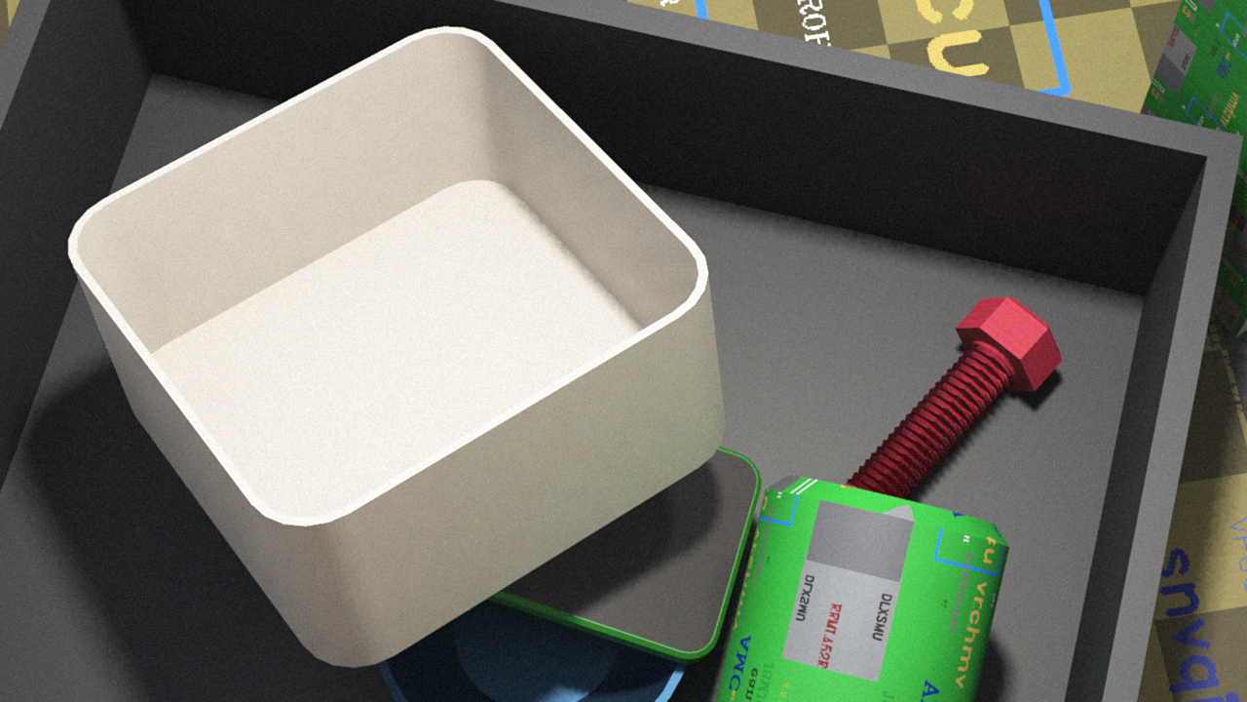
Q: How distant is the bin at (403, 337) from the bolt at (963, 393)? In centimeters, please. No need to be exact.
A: Just about 20 cm.
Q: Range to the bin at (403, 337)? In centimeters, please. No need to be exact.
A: Roughly 84 cm.
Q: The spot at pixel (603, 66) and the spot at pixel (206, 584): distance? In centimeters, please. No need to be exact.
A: 23 cm
